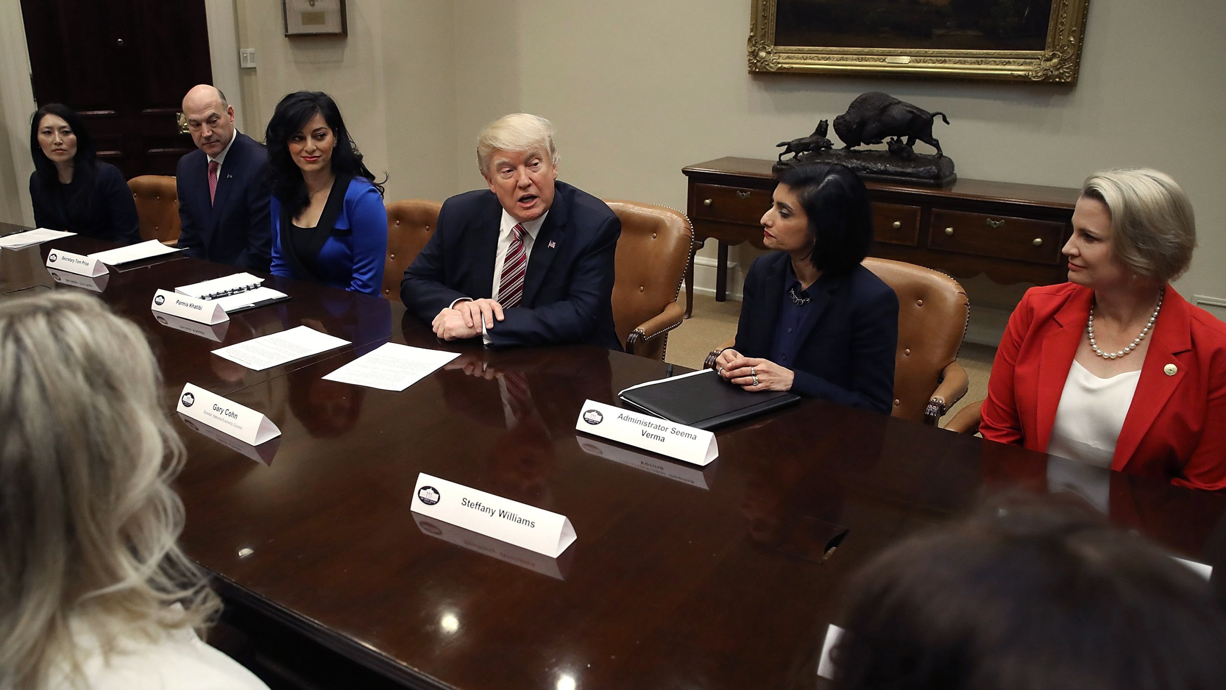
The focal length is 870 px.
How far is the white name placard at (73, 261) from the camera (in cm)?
283.2
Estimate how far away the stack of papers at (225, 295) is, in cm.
254.9
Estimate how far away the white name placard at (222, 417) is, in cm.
162.1
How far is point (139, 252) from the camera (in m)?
3.06
